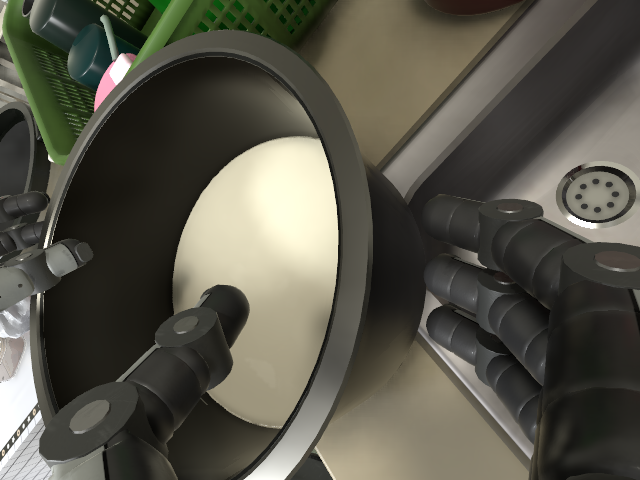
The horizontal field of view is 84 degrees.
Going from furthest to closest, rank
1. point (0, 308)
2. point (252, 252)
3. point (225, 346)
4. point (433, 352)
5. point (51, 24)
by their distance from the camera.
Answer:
1. point (51, 24)
2. point (252, 252)
3. point (433, 352)
4. point (0, 308)
5. point (225, 346)

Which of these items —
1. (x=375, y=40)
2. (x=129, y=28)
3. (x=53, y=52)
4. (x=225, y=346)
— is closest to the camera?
(x=225, y=346)

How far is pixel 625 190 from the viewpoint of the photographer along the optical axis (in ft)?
1.079

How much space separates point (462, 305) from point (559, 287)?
0.046 m

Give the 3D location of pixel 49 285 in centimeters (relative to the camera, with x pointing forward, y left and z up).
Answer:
(20.0, 15.3, -2.6)

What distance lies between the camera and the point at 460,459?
0.226 m

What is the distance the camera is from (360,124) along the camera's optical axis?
30.3cm

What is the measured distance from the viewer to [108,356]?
0.252 m

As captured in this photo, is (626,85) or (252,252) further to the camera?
(626,85)

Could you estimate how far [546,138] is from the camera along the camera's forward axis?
35.1 cm

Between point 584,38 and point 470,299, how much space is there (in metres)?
0.266

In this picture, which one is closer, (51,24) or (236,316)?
(236,316)

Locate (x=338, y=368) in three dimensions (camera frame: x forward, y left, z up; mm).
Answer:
(120, -6, -44)

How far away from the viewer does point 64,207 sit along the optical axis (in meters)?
0.245

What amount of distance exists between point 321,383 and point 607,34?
345 millimetres

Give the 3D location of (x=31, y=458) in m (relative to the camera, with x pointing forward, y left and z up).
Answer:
(0.850, 0.694, -0.525)

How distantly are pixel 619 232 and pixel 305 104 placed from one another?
334mm

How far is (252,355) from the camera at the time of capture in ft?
0.869

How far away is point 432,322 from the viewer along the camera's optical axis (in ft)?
0.445

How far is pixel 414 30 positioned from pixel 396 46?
0.018 meters

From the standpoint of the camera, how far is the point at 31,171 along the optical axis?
0.483m

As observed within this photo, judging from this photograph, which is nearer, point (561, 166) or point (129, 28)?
point (561, 166)

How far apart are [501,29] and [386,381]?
26.4 cm
